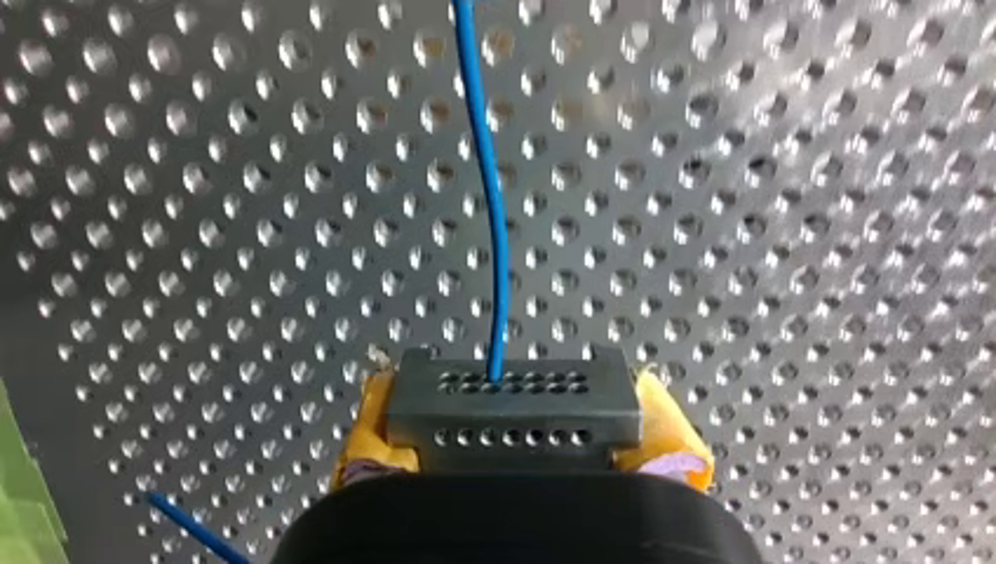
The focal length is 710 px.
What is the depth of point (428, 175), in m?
0.228
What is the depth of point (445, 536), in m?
0.076
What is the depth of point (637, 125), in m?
0.217
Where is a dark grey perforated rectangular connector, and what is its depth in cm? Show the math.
Pixel: (548, 419)
Endpoints: (388, 412), (637, 408)
Apparent span = sqrt((637 - 388)^2 + (412 - 408)^2) = 249 px
Physical span ≈ 4.0 cm
Distance = focal length * physical span / apparent span = 710 * 4.0 / 249 = 11.4 cm
